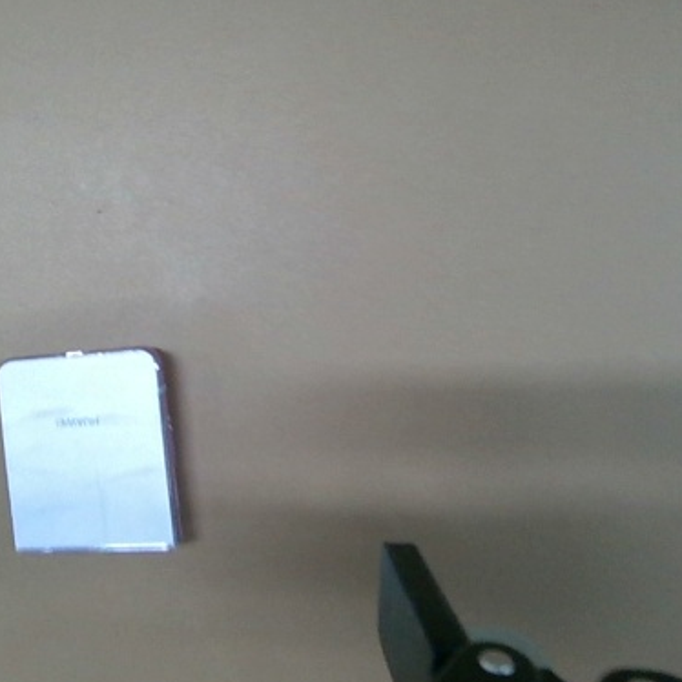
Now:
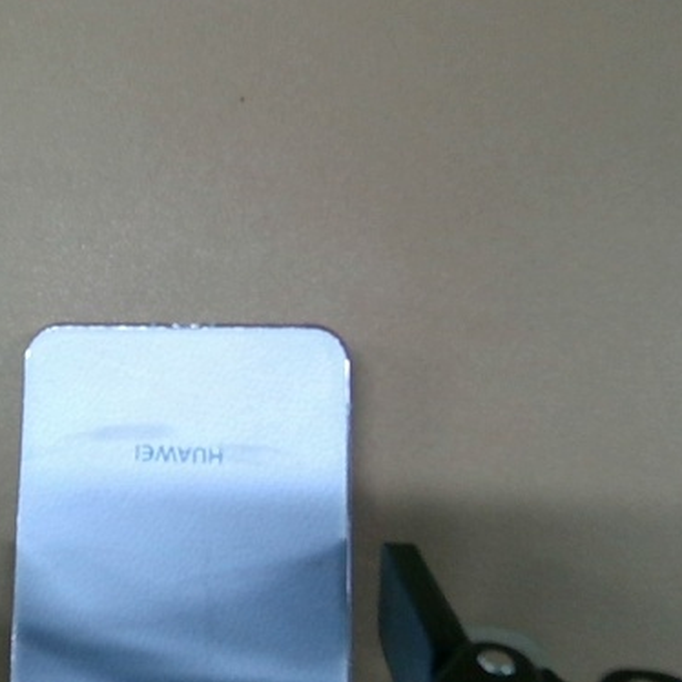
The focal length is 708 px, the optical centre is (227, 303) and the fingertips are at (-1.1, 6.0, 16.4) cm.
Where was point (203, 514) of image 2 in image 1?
[92, 450]
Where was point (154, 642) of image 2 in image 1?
[78, 515]
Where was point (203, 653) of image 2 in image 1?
[101, 519]
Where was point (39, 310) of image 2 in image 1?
[3, 347]
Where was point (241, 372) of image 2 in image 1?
[102, 377]
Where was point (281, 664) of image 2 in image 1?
[139, 520]
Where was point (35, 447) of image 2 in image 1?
[8, 424]
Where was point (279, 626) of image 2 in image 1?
[136, 502]
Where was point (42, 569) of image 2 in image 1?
[20, 484]
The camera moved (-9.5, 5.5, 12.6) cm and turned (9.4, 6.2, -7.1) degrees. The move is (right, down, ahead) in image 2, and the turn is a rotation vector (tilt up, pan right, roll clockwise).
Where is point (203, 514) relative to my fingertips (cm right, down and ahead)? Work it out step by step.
Same point in image 1: (92, 450)
Lens distortion: small
With the camera's turn undone = (92, 450) rotated by (-9.4, -6.2, 7.1) degrees = (-24, 558)
Disparity in x = -24 - 203 = -227 px
Pixels from centre = -24 - 227 = -251 px
Depth = (focal length · move right - pixels from centre · move ahead) / disparity = (708 · (-9.5) - (-251) · 12.6) / (-227) = (-6726 - (-3162.6)) / (-227) = -3563.4 / (-227) = 15.7 cm
Right of the camera = (x - centre x) · depth / focal length = (203 - 227) · 15.7 / 708 = -0.5 cm
Down from the camera = (y - centre y) · depth / focal length = (514 - 303) · 15.7 / 708 = 4.7 cm
From the fingertips = (right, down, depth) - fingertips = (-0.5, 4.7, 15.7) - (-1.1, 6.0, 16.4) = (0.6, -1.3, -0.7) cm
If I closed now, would that point be between the fingertips? maybe
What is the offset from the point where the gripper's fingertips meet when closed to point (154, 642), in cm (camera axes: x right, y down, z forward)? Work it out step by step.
Same point in image 1: (78, 515)
Lens distortion: small
With the camera's turn undone = (78, 515) rotated by (-9.4, -6.2, 7.1) degrees = (-52, 631)
Disparity in x = -52 - 154 = -206 px
Pixels from centre = -52 - 227 = -279 px
Depth = (focal length · move right - pixels from centre · move ahead) / disparity = (708 · (-9.5) - (-279) · 12.6) / (-206) = (-6726 - (-3515.4)) / (-206) = -3210.6 / (-206) = 15.6 cm
Right of the camera = (x - centre x) · depth / focal length = (154 - 227) · 15.6 / 708 = -1.6 cm
Down from the camera = (y - centre y) · depth / focal length = (642 - 303) · 15.6 / 708 = 7.5 cm
From the fingertips = (right, down, depth) - fingertips = (-1.6, 7.5, 15.6) - (-1.1, 6.0, 16.4) = (-0.5, 1.5, -0.8) cm
If I closed now, would that point be between the fingertips? maybe
